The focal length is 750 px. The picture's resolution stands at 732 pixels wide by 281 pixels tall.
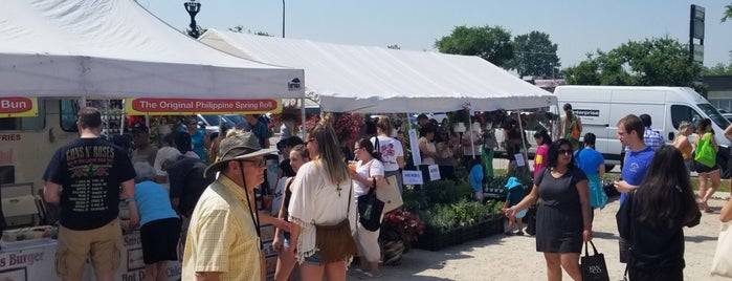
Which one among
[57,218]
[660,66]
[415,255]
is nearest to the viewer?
[57,218]

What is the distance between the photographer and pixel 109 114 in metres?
12.4

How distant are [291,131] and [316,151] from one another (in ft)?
23.6

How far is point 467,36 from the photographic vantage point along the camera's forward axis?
60.7 m

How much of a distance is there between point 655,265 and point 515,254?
4.62 metres

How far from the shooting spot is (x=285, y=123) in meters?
12.5

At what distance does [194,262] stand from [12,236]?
3.65 meters

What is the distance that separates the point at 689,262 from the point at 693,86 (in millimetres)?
28064

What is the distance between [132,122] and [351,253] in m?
8.90

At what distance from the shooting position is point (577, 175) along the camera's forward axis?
247 inches

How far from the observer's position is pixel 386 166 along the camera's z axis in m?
9.37

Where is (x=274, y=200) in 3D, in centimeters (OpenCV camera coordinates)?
(-93, 62, 764)

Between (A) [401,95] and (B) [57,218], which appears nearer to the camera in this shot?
(B) [57,218]

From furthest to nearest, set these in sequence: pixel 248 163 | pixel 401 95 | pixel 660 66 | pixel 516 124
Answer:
1. pixel 660 66
2. pixel 516 124
3. pixel 401 95
4. pixel 248 163

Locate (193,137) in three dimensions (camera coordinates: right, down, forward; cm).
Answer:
(-295, -4, 1273)

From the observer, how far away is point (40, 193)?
839 cm

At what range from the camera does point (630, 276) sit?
209 inches

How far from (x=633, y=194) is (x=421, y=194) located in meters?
5.67

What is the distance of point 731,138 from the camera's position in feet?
47.3

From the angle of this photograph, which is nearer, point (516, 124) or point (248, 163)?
point (248, 163)

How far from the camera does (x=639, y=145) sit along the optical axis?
637 centimetres

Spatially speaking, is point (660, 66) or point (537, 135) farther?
point (660, 66)

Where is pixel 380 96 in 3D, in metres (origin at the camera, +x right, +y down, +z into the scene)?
(0.22, -0.65, 11.20)
